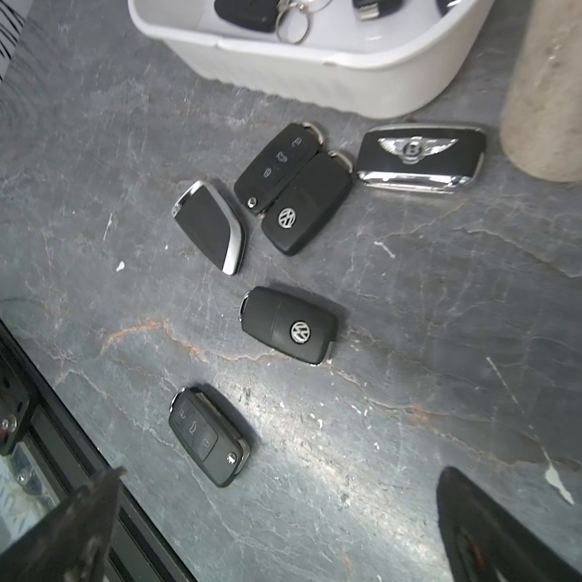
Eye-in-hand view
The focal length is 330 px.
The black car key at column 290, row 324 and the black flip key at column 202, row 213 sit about 10.9 centimeters from each other.
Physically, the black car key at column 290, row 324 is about 6.5 centimeters in length.
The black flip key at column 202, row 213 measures 3.8 centimeters across.
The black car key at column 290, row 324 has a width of 3.3 centimeters.
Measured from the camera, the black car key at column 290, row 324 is 20.3 centimeters away.
